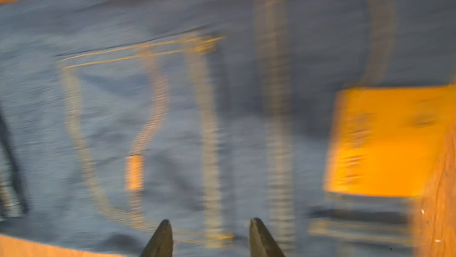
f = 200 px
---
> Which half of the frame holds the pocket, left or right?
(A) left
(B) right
(A)
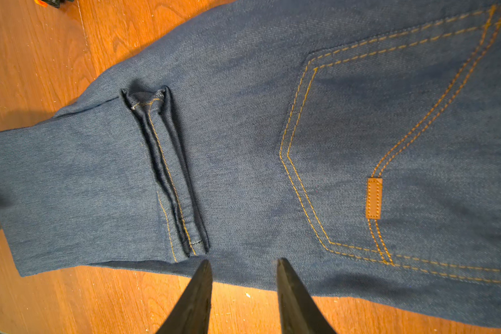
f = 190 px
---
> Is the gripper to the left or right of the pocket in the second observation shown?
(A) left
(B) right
(A)
